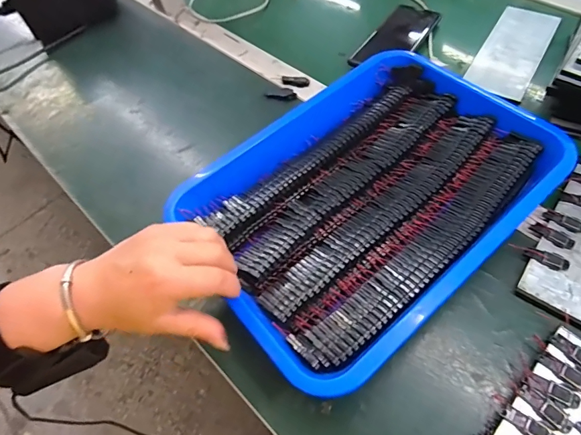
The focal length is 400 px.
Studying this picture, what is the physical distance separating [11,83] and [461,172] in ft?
2.26

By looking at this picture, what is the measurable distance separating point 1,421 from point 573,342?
4.703 ft

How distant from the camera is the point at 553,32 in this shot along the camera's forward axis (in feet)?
1.80

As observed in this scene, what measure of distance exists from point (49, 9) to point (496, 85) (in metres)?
0.70

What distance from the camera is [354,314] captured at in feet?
1.10

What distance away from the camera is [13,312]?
289mm

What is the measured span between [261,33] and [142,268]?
0.67 meters

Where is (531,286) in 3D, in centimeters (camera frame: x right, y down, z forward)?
(21.9, 6.3, 34.5)

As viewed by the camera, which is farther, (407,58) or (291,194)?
(407,58)

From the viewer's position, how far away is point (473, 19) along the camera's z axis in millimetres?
599

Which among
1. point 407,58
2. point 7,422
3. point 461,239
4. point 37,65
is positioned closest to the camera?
point 461,239

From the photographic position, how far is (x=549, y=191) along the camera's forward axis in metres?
0.36

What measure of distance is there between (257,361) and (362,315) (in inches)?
4.10

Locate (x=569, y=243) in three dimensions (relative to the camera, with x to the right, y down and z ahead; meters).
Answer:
(0.266, 0.025, 0.359)

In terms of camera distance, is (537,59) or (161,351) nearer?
(537,59)

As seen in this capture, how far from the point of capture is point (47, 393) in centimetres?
118.9

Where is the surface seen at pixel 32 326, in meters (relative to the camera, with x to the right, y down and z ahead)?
(-0.180, 0.077, 0.293)

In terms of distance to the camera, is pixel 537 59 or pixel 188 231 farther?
pixel 537 59

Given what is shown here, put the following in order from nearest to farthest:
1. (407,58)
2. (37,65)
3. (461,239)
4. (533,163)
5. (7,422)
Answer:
(461,239) < (533,163) < (407,58) < (37,65) < (7,422)

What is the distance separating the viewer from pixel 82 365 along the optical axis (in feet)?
1.15

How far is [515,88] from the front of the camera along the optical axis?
49.2 centimetres

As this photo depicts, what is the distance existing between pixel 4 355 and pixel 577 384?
0.42 metres

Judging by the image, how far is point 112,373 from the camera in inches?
46.99
